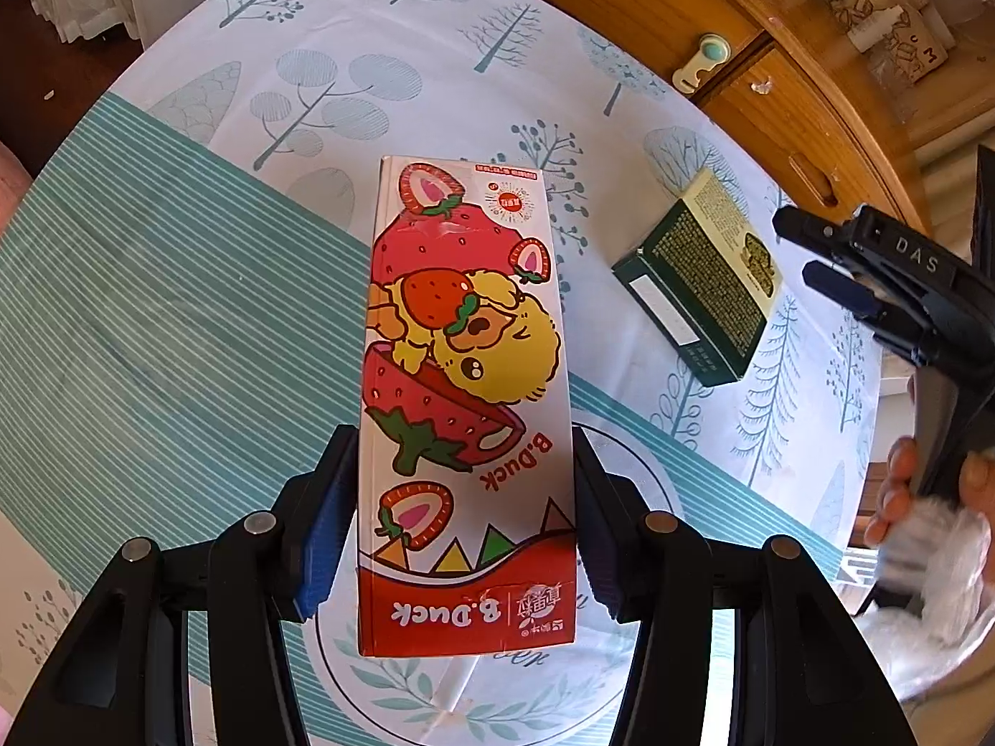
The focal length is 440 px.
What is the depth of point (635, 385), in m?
0.21
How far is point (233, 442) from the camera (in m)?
0.17
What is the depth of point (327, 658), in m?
0.15
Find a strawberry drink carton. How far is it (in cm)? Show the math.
Position in the image: (465, 425)
Edges: (363, 407), (569, 405)
Apparent size = √((569 − 363)² + (407 − 405)²) = 206 px
Actual size ≈ 4.9 cm
Depth = focal length × actual size ÷ apparent size = 440 × 4.9 ÷ 206 = 10.5 cm
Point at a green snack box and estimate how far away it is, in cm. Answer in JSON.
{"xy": [704, 276], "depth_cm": 20.2}
